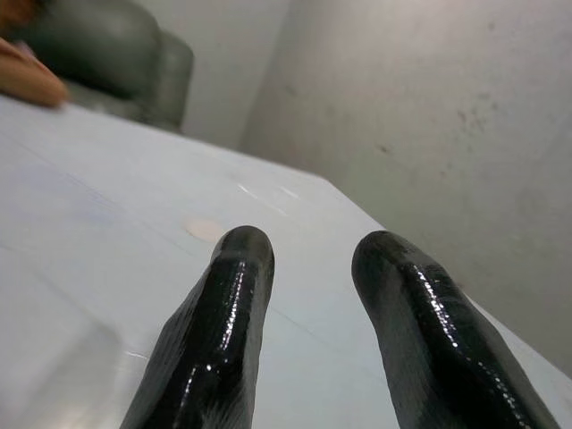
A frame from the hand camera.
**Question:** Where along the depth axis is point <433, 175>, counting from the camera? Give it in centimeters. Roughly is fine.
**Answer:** 87

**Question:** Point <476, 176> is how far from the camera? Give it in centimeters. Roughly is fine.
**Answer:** 81

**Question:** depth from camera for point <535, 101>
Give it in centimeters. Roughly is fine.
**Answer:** 78

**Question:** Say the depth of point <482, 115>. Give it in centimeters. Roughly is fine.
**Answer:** 82

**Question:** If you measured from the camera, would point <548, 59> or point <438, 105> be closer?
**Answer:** point <548, 59>

